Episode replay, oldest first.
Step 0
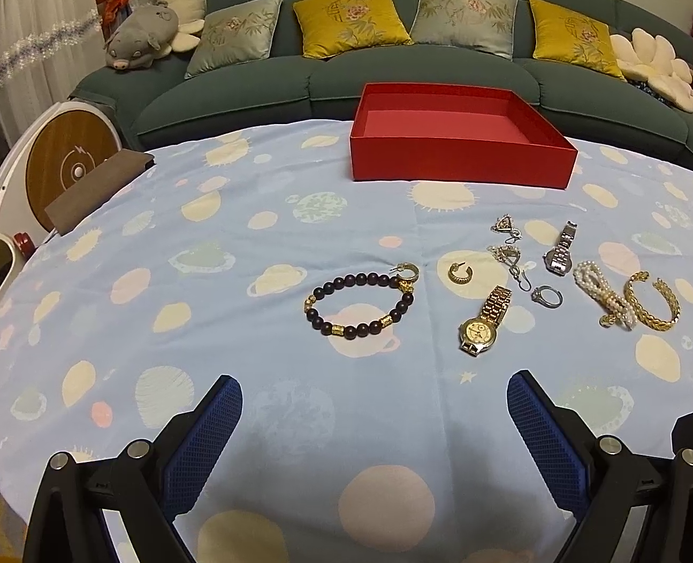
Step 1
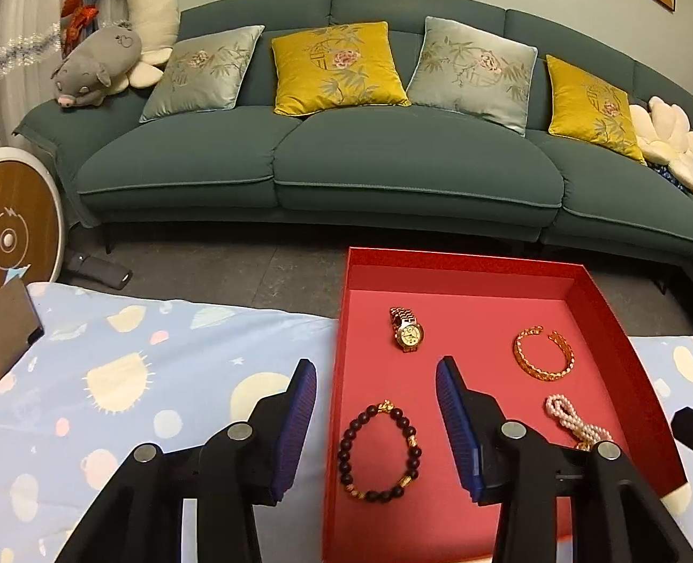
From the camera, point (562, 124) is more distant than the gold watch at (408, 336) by 0.606m.
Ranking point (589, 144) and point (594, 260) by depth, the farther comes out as point (594, 260).
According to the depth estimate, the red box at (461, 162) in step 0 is 0.301m from the camera.
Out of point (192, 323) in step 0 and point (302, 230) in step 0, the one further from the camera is point (302, 230) in step 0.
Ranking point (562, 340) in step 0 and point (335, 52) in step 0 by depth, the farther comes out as point (335, 52) in step 0.
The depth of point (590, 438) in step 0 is 0.062m.
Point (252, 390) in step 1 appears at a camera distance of 0.233m.
